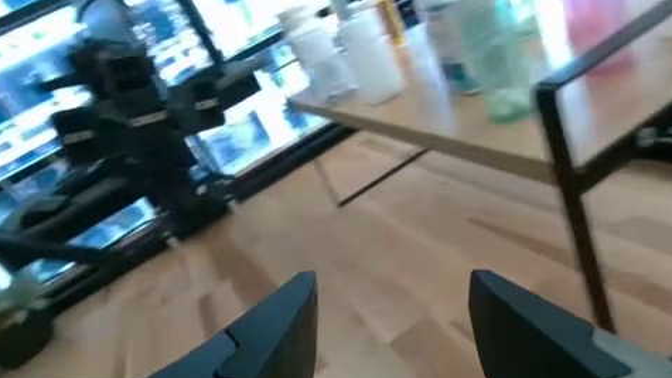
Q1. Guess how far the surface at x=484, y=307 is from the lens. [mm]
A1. It's about 94 mm away.

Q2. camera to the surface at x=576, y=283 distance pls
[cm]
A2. The surface at x=576, y=283 sits about 30.4 cm away.

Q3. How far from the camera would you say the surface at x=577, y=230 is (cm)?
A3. It's about 17.0 cm away.

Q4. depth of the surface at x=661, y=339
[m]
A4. Around 0.245 m.

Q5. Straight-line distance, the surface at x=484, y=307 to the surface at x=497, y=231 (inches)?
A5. Just about 12.5 in.

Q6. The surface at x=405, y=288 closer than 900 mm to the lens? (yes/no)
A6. Yes

